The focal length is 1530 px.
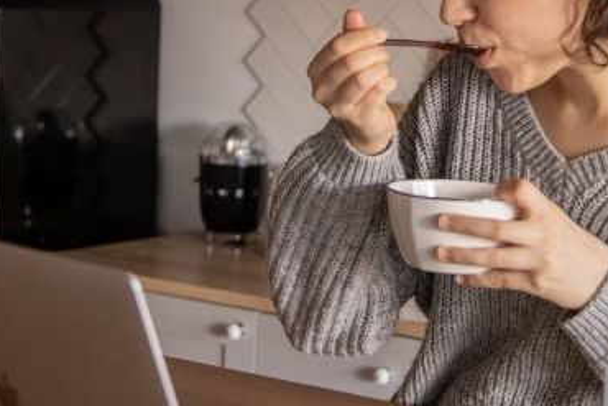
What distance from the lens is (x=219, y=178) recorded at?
127 inches

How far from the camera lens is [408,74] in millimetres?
3145

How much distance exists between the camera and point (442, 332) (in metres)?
1.66

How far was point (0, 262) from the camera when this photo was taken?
101 cm

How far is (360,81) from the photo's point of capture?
57.4 inches

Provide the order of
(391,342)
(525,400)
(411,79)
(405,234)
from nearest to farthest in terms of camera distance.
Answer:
(405,234) < (525,400) < (391,342) < (411,79)

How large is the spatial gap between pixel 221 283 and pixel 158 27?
3.00 feet

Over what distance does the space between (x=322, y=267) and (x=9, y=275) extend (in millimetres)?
662

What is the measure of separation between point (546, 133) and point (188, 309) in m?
1.34

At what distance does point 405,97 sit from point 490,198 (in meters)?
1.88

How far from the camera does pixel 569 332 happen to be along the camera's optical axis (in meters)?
1.32

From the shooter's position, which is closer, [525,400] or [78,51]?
[525,400]

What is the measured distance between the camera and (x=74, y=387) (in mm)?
1006

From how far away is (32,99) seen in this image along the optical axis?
3310 mm

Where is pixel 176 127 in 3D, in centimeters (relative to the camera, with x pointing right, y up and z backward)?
(-30, 18, -360)

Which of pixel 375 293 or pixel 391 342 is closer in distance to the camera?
pixel 375 293

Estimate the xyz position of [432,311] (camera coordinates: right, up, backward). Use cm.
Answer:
(14, -12, -169)

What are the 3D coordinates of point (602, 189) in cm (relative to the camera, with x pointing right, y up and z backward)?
(31, 1, -157)

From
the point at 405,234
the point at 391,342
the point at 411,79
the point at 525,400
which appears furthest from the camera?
the point at 411,79

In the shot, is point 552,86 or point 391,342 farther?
point 391,342

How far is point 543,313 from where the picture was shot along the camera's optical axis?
62.5 inches

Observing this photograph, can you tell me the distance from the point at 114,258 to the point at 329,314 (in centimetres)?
156

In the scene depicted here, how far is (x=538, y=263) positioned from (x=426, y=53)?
1.93m
